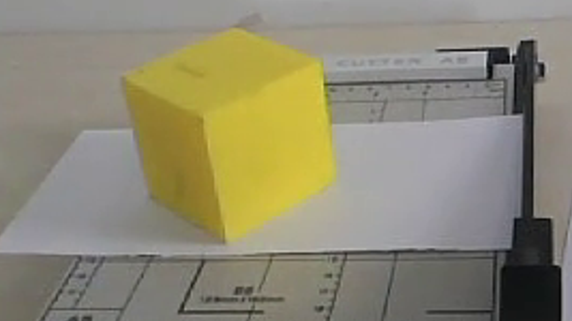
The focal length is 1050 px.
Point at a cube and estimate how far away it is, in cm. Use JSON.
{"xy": [230, 108], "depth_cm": 40.9}
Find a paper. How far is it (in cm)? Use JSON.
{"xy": [420, 182], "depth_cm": 45.9}
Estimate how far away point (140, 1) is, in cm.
71.7
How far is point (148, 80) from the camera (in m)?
0.433
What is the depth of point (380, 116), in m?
0.518
